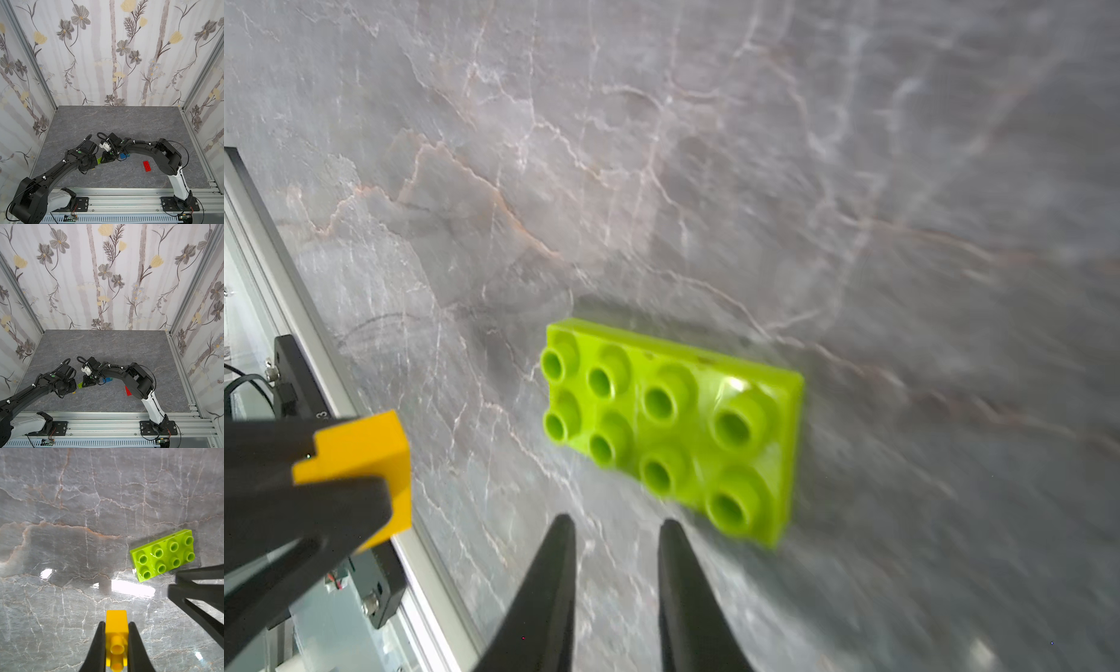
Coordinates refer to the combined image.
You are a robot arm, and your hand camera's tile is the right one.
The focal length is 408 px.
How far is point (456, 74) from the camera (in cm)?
12.8
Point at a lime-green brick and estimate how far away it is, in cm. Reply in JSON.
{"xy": [674, 430], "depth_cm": 8.7}
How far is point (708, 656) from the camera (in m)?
0.061
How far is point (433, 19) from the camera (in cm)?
13.1
